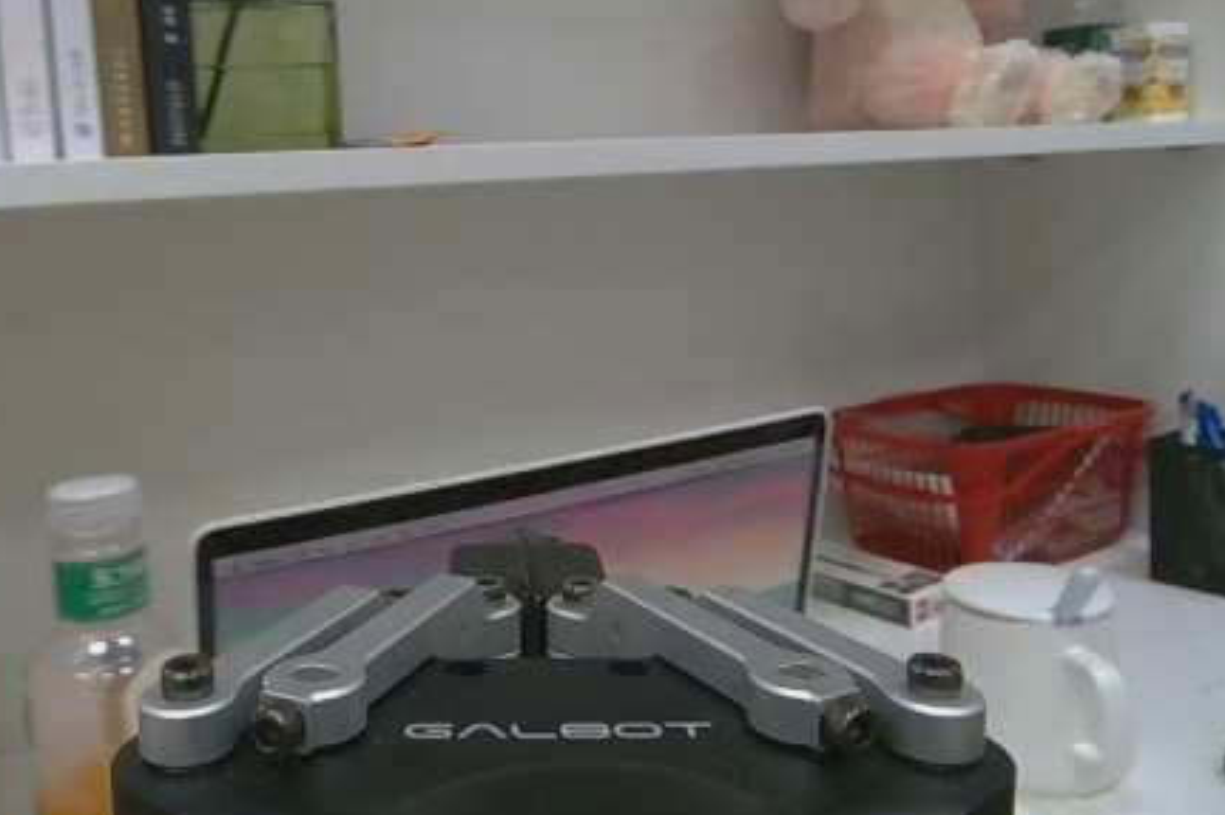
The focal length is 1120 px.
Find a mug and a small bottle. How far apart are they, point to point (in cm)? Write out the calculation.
Mug: at (1038, 657), depth ≈ 55.7 cm
Small bottle: at (268, 97), depth ≈ 61.1 cm
Gap in the image plane ≈ 48.9 cm
Depth gap = 61.1 − 55.7 = 5.4 cm
Straight-line distance = √(gap in the image plane² + depth gap²) = √(48.9² + 5.4²) = 49.2 cm
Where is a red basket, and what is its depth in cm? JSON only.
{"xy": [936, 501], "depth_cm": 85.4}
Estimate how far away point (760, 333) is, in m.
0.948
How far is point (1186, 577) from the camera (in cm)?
82.3
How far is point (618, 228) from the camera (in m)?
0.875
